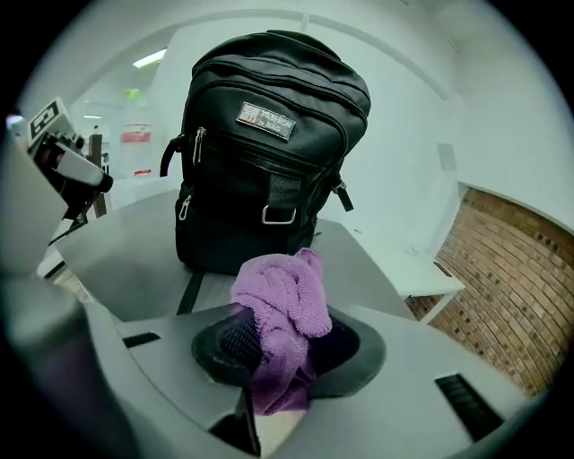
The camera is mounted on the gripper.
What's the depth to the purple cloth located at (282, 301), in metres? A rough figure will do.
0.08
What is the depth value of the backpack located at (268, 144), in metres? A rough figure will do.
0.13
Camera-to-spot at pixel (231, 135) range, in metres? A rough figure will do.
0.13
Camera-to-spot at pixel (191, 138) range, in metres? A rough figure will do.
0.13
